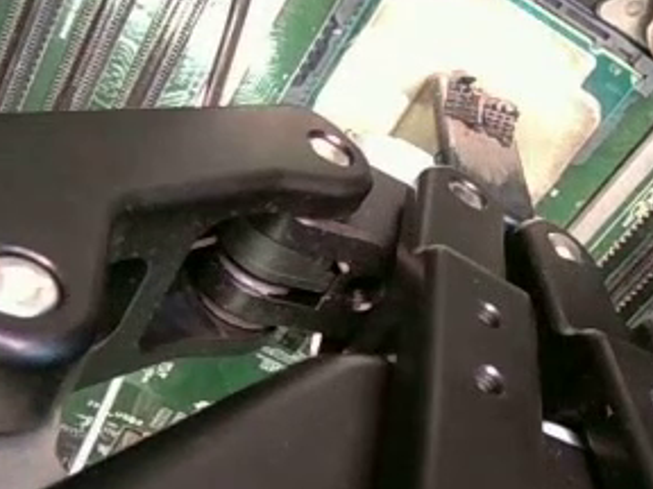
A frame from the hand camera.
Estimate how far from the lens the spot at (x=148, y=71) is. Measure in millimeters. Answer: 156 mm
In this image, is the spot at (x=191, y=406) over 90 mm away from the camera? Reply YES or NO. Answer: YES
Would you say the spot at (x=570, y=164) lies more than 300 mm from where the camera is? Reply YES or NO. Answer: NO
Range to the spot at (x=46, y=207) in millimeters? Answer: 84 mm
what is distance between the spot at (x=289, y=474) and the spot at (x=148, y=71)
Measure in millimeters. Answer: 99 mm
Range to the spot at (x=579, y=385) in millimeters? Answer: 105 mm
